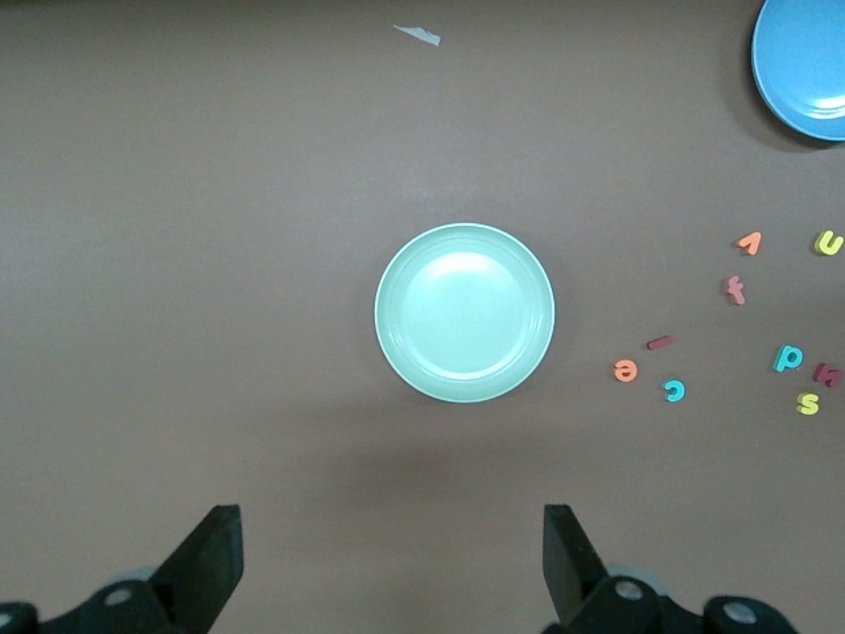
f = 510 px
Tell me how much farther the gripper must advance to line up with the green plate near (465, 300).
(A) 263.1 centimetres
(B) 77.4 centimetres
(C) 42.0 centimetres
(D) 142.7 centimetres

(C)

Could you work out how far sideways the hand must move to line up with the green plate?
(A) left by 5.3 centimetres
(B) right by 5.3 centimetres

(B)

In the wrist image, what vertical offset does the green plate have from the end effector's pointing axis?
(A) up by 5.1 centimetres
(B) down by 5.1 centimetres

(A)

